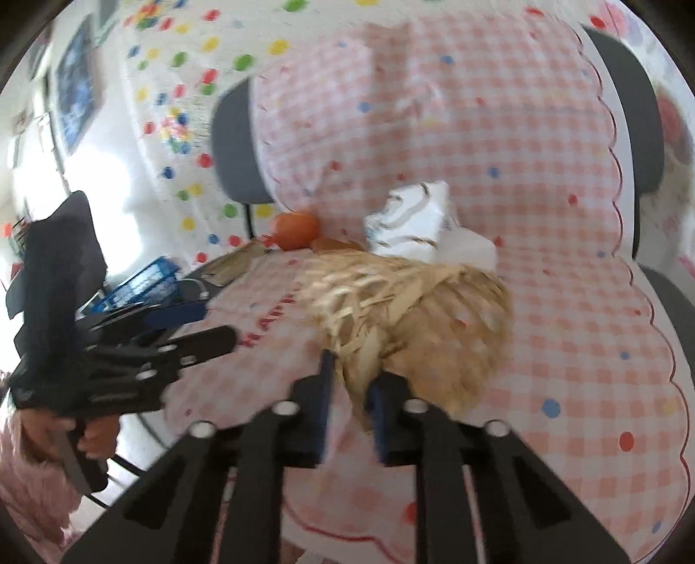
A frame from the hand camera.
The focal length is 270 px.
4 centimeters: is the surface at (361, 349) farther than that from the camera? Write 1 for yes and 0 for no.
1

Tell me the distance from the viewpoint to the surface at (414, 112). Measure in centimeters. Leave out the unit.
27

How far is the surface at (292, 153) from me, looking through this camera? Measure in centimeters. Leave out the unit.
38

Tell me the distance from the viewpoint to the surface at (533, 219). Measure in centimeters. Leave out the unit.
28

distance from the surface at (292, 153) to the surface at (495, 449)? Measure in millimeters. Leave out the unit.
437

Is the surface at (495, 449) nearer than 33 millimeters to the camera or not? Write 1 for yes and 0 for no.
0

